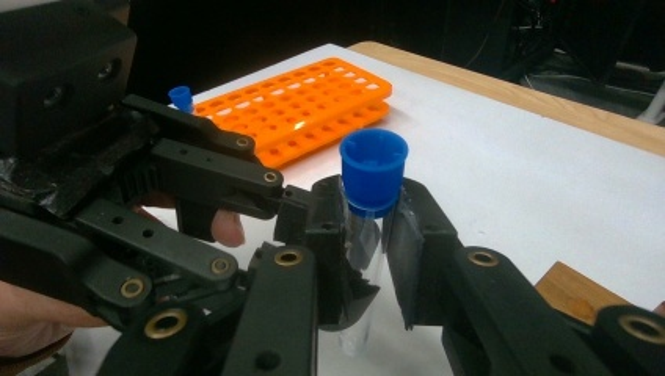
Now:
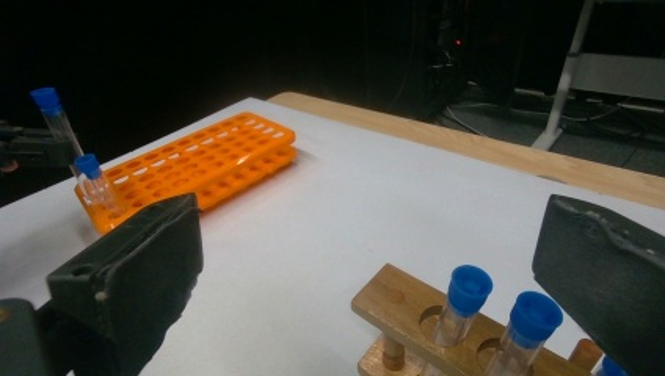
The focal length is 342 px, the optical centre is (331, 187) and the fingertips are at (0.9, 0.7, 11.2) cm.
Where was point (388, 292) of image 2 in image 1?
[568, 300]
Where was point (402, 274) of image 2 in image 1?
[584, 280]
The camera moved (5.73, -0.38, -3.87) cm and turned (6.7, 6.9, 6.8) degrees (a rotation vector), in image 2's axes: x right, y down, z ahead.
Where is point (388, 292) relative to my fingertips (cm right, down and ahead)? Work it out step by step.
In image 1: (568, 300)
Lens distortion: small
Corrected for the turn = (568, 300) rotated by (-6.7, -6.9, -6.8) degrees = (533, 310)
Parallax in x = 533 - 388 = 145 px
Pixels from centre = 533 - 331 = 202 px
Depth = (focal length × move right - pixels from centre × move ahead) / parallax = (342 × 5.73 - 202 × (-3.87)) / 145 = (1959.66 - (-781.74)) / 145 = 2741.4 / 145 = 18.9 cm
Right of the camera = (x - centre x) × depth / focal length = (388 - 331) × 18.9 / 342 = 3.1 cm
Down from the camera = (y - centre y) × depth / focal length = (292 - 187) × 18.9 / 342 = 5.8 cm
Offset = (right, down, depth) - fingertips = (3.1, 5.8, 18.9) - (0.9, 0.7, 11.2) = (2.2, 5.1, 7.7) cm
Would the fingertips close on that exact spot? no
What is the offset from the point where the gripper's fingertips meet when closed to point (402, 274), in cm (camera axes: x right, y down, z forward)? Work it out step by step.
In image 1: (584, 280)
Lens distortion: small
Corrected for the turn = (584, 280) rotated by (-6.7, -6.9, -6.8) degrees = (543, 288)
Parallax in x = 543 - 402 = 141 px
Pixels from centre = 543 - 331 = 212 px
Depth = (focal length × move right - pixels from centre × move ahead) / parallax = (342 × 5.73 - 212 × (-3.87)) / 141 = (1959.66 - (-820.44)) / 141 = 2780.1 / 141 = 19.7 cm
Right of the camera = (x - centre x) × depth / focal length = (402 - 331) × 19.7 / 342 = 4.1 cm
Down from the camera = (y - centre y) × depth / focal length = (274 - 187) × 19.7 / 342 = 5.0 cm
Offset = (right, down, depth) - fingertips = (4.1, 5.0, 19.7) - (0.9, 0.7, 11.2) = (3.2, 4.3, 8.5) cm
Would the fingertips close on that exact spot? no
